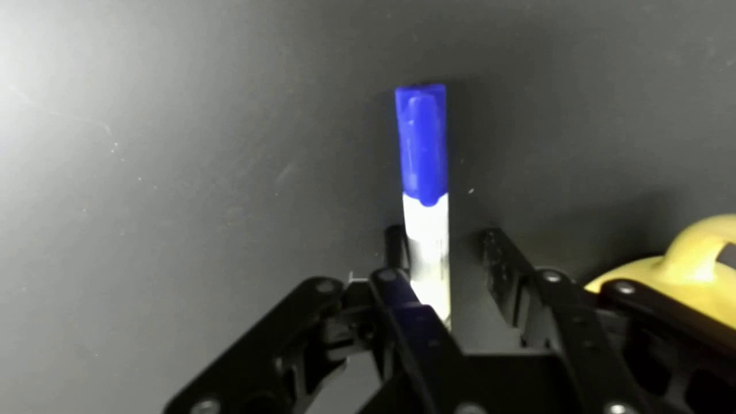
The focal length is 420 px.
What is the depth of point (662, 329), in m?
0.105
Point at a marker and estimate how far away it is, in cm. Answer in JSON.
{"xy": [420, 99], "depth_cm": 12.7}
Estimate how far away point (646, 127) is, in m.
0.150
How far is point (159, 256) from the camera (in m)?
0.175
